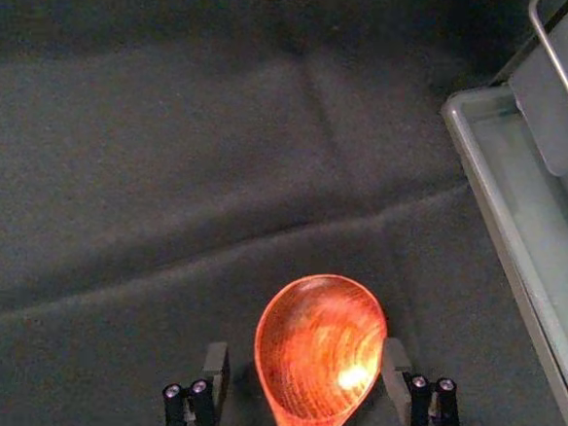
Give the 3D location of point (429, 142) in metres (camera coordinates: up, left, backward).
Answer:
(0.044, -0.091, -0.240)

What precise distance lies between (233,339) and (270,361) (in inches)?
1.14

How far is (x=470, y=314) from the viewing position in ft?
0.683

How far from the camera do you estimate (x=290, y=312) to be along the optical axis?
0.618 ft

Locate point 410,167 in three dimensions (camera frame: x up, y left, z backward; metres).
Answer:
(0.028, -0.077, -0.234)

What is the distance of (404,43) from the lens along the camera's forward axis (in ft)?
0.862

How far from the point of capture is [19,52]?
0.251 m

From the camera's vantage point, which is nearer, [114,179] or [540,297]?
[540,297]

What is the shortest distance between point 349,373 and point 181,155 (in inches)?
6.09

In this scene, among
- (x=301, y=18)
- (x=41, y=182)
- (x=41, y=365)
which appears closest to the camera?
(x=41, y=365)

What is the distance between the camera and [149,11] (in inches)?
10.34

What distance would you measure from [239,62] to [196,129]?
56mm

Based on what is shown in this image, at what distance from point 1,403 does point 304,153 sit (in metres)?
0.209

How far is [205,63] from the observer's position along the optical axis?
0.252m

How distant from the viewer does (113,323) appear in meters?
0.202

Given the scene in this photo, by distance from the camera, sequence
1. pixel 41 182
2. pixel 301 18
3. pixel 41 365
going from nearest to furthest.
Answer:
pixel 41 365 < pixel 41 182 < pixel 301 18

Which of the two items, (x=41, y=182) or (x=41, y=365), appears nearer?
(x=41, y=365)

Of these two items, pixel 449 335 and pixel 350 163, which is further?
pixel 350 163

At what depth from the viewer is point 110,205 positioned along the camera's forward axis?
0.222 meters

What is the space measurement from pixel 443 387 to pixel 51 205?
0.221 m

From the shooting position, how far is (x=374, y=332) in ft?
0.603

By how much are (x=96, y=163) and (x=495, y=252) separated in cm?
24.0

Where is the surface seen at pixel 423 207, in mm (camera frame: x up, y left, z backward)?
(3, -82, -227)
